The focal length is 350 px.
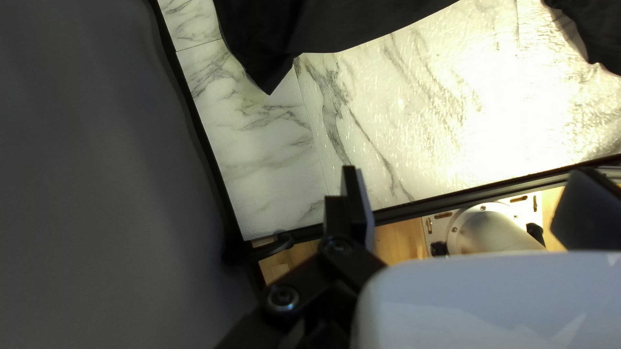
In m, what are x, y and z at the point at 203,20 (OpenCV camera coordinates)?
(-0.149, -0.223, 0.482)

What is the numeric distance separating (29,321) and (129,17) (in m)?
0.355

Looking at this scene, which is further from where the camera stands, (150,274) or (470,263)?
(150,274)

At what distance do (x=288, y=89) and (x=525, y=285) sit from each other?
1.545ft

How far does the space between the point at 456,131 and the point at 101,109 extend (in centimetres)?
45.7

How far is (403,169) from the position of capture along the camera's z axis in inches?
21.55

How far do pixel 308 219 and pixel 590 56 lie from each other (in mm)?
458

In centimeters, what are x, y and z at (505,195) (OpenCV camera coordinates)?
(29.8, 1.8, 55.1)

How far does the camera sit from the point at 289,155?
21.40 inches

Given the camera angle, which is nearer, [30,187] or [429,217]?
[30,187]

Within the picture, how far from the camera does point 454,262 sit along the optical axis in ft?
0.268

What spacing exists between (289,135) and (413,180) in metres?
0.205

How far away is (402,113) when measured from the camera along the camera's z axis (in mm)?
519

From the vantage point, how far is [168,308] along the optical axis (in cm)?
40.2

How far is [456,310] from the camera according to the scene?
0.231ft

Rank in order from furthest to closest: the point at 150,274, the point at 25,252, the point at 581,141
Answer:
the point at 581,141
the point at 150,274
the point at 25,252

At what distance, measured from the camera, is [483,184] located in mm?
556

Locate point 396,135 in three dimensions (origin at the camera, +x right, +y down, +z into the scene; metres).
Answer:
(0.124, -0.073, 0.530)

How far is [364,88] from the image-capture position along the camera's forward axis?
508 mm

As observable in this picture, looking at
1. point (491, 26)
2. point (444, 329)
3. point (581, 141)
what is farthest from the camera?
point (581, 141)

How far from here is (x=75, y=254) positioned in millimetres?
297

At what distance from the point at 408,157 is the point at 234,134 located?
0.265 m

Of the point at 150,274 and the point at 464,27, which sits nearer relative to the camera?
the point at 150,274
